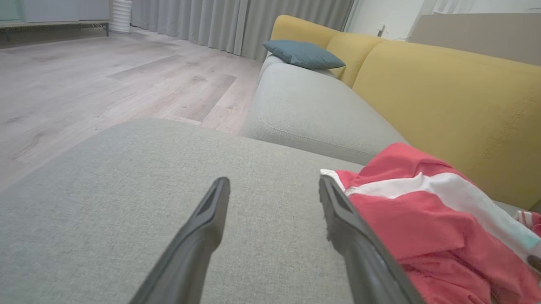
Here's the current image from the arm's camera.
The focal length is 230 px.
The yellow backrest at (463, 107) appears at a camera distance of 65 cm.
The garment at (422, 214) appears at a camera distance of 18 cm.
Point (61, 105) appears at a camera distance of 105 cm.
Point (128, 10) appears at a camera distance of 269 cm.
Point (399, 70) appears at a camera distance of 106 cm.
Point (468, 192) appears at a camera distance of 19 cm.
